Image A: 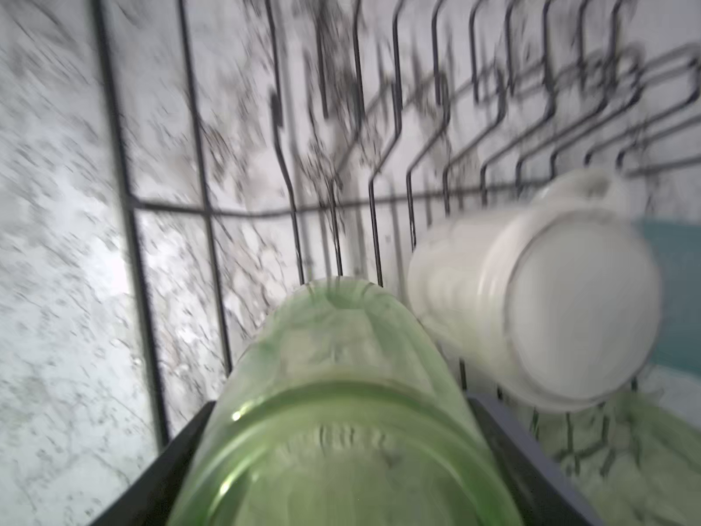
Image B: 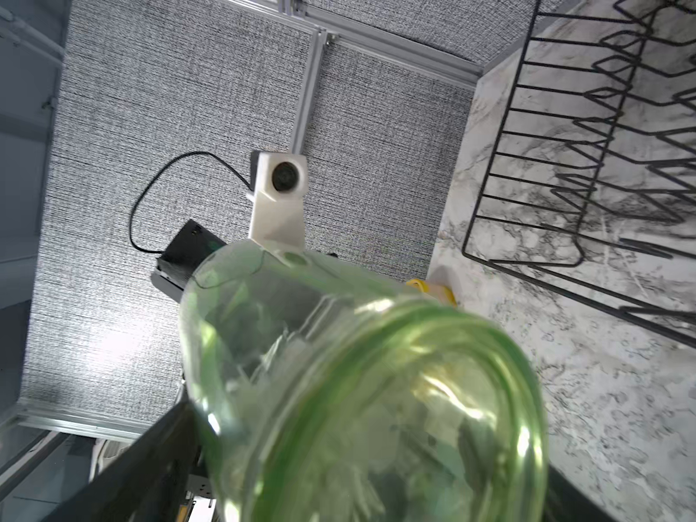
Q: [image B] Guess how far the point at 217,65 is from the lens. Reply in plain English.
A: 665 mm, roughly.
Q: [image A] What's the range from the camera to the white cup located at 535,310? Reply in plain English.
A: 116 mm from the camera.
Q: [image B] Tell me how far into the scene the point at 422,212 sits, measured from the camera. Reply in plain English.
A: About 792 mm.
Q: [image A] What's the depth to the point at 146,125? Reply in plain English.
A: Approximately 199 mm.
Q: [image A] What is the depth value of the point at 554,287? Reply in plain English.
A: Looks like 116 mm.
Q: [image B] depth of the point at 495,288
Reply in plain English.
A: 508 mm, roughly.
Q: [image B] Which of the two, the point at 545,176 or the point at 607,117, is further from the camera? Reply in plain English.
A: Farther: the point at 545,176
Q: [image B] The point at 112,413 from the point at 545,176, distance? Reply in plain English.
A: Around 1091 mm.
